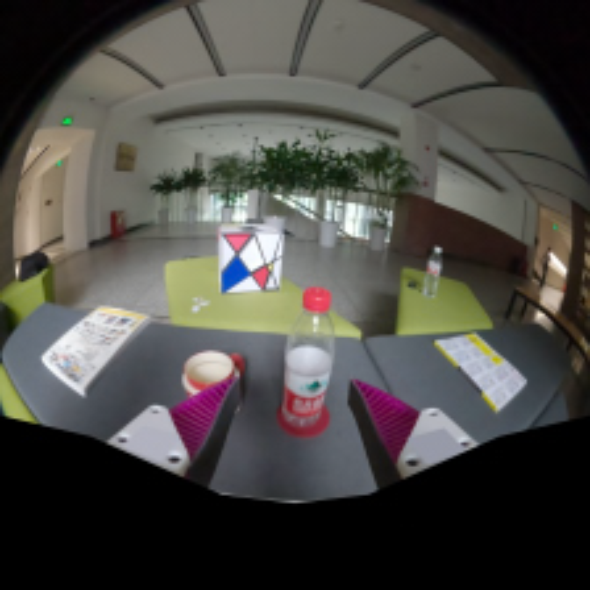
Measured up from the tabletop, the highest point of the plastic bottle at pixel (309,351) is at 22.7 cm.
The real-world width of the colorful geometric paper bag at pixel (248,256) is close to 20.3 cm.
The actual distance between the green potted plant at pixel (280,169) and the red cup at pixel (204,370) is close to 336.1 cm.
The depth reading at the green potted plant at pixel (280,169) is 307.2 cm.
